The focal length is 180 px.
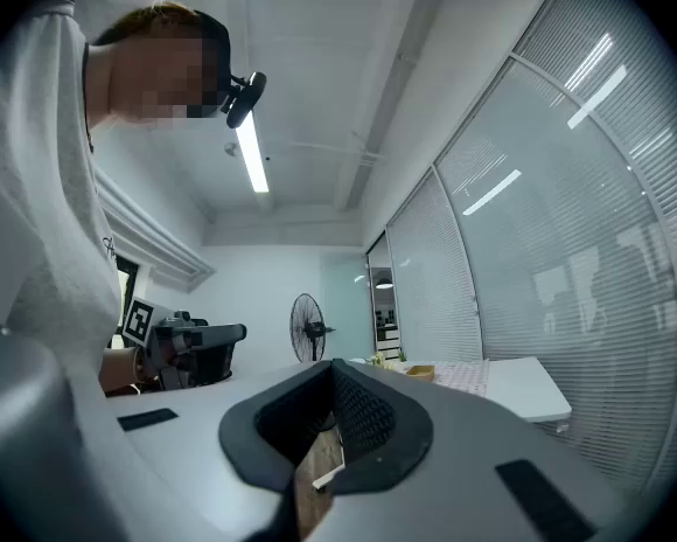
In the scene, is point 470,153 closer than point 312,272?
Yes

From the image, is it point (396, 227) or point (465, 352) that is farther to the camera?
point (396, 227)

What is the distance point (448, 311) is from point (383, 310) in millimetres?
1772

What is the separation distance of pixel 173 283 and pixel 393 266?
3.387 meters

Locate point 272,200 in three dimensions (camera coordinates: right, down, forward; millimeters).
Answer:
(-1216, -1314, 3025)

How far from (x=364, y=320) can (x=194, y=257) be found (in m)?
2.828

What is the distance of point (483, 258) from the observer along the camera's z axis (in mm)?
963

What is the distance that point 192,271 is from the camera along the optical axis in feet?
8.493

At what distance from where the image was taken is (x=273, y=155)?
2.244 m

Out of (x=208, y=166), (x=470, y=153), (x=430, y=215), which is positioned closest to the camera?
(x=470, y=153)

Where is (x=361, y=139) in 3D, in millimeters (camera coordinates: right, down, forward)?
(315, -1764, 2052)

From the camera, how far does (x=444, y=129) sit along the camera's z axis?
3.734 feet

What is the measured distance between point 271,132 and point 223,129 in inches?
24.70

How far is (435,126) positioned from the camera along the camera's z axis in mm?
1222

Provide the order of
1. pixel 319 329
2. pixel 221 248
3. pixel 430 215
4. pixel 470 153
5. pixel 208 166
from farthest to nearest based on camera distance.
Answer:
1. pixel 221 248
2. pixel 208 166
3. pixel 319 329
4. pixel 430 215
5. pixel 470 153

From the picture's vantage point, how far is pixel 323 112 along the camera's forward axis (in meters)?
1.772

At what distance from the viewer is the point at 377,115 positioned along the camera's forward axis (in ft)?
6.124

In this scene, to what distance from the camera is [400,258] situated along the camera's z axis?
204.0 cm

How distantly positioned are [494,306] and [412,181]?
1.442 m

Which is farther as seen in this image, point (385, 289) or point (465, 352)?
point (385, 289)

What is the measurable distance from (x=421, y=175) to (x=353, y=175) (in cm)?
141.0

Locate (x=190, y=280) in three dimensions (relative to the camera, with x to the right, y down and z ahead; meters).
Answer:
(-2.603, 0.173, 2.561)

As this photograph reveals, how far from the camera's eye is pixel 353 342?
271.1 cm
